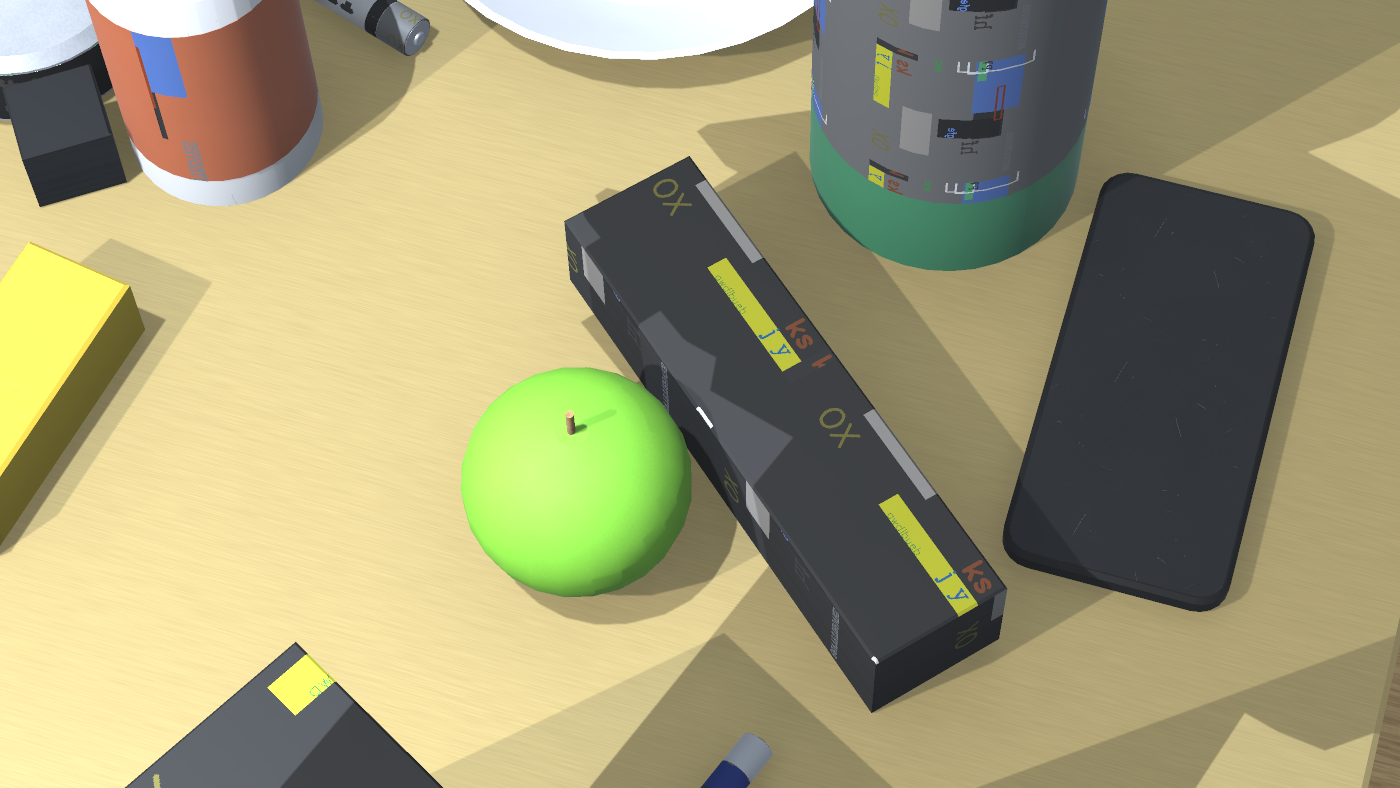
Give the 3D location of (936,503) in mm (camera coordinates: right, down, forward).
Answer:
(69, 32, 902)

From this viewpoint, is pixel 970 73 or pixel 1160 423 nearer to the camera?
pixel 970 73

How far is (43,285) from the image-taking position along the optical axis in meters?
0.952

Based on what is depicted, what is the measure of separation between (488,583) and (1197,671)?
0.704 feet

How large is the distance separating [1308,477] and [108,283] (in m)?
0.376

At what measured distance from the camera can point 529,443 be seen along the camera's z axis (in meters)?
0.886

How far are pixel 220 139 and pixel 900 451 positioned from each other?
0.238 m

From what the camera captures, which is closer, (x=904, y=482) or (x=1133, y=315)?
(x=904, y=482)

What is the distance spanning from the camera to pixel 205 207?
100.0cm

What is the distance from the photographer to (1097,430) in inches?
37.22

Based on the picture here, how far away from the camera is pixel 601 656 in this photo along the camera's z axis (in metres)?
0.920

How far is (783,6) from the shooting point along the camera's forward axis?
1.009 m

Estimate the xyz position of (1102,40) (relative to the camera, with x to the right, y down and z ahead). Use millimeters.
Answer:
(135, -118, 1027)

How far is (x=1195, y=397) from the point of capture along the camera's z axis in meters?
0.951

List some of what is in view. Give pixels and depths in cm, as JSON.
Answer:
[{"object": "phone", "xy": [1160, 393], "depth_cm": 95.1}, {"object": "battery", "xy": [740, 763], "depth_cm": 89.2}]

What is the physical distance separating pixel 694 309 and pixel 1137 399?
0.461 feet

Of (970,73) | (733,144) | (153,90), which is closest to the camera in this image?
(970,73)

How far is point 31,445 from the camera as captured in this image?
3.059 ft
